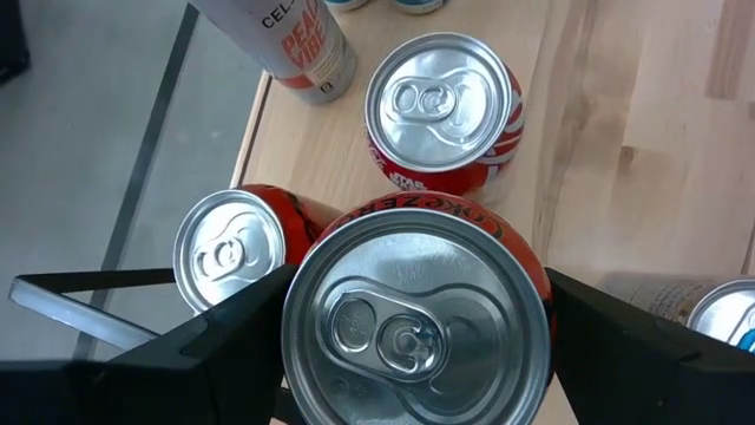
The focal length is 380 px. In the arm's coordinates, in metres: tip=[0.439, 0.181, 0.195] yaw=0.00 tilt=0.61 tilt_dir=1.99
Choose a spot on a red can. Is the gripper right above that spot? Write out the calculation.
Red can: pixel (420, 319)
Where the gripper would land: (416, 282)
Offset right in the picture ~ 0.007 m
Offset up in the picture ~ -0.008 m
Picture right, in the arm's axes = (cos(yaw), sin(yaw)) = (cos(0.00), sin(0.00)) = (1.000, 0.000)
Picture up, in the arm's axes = (-sin(yaw), cos(yaw)) = (0.000, 1.000)
Move = offset right * picture right + offset up * picture up = 0.007 * (1.000, 0.000) + (-0.008) * (0.000, 1.000) = (0.007, -0.008) m
New position = tip + move = (0.439, 0.181) + (0.007, -0.008) = (0.446, 0.173) m
Distance to move = sqrt(0.007**2 + (-0.008)**2) = 0.011 m
Lined up (within 0.02 m)? 0.011 < 0.02, so yes
